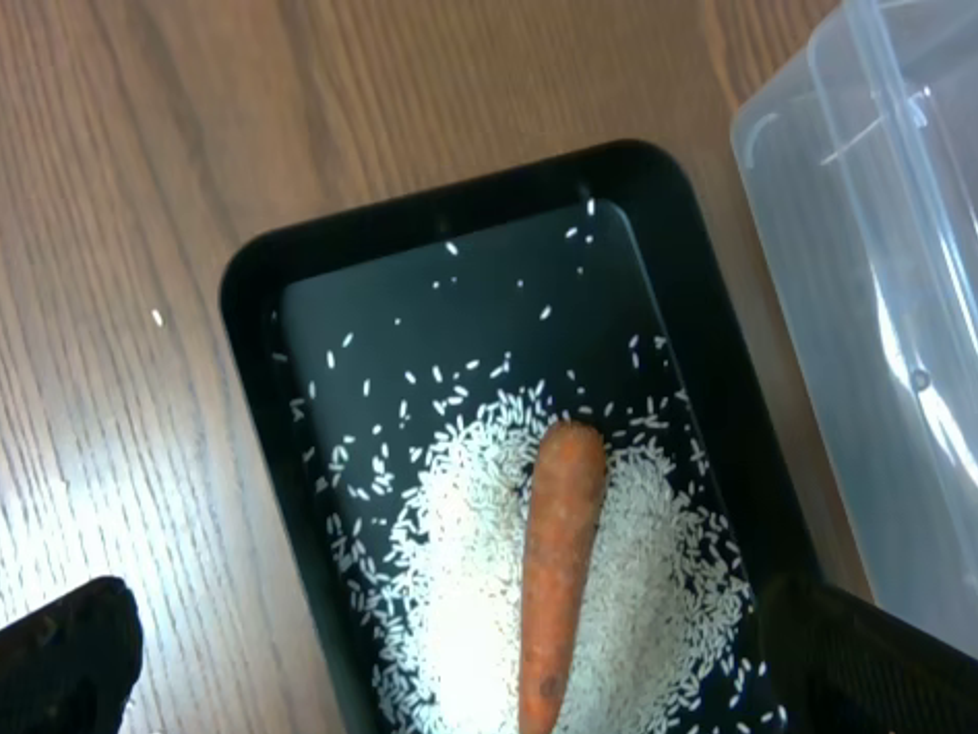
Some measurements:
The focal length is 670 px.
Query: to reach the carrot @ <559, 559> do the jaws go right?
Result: Yep.
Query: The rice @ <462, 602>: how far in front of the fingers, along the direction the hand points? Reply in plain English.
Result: 0.134 m.
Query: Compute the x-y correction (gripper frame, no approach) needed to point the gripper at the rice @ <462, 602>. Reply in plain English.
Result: Move 0.007 m right and 0.132 m down.
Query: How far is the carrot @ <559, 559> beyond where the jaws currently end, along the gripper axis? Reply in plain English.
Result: Something like 0.130 m.
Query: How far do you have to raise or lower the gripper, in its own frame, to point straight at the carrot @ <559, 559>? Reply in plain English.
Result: Go 0.105 m down.
